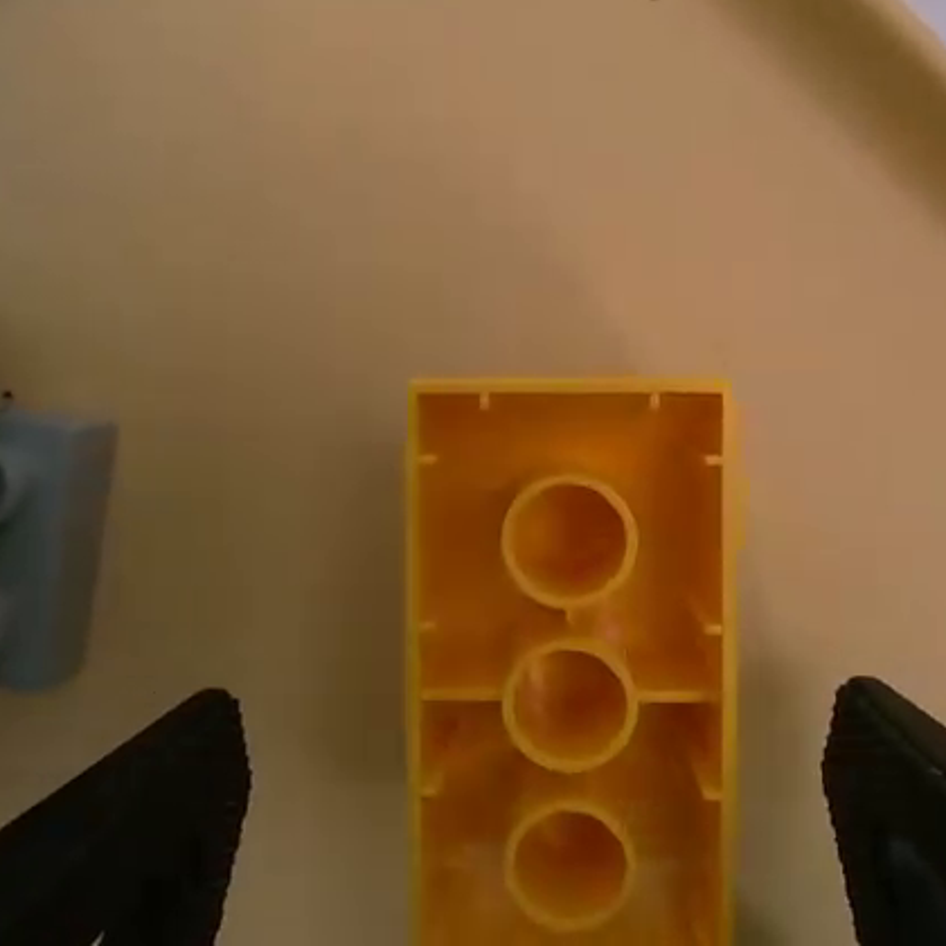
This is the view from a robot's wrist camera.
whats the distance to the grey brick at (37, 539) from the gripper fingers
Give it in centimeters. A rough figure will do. Approximately 6 cm
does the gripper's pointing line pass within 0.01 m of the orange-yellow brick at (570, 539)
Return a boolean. False
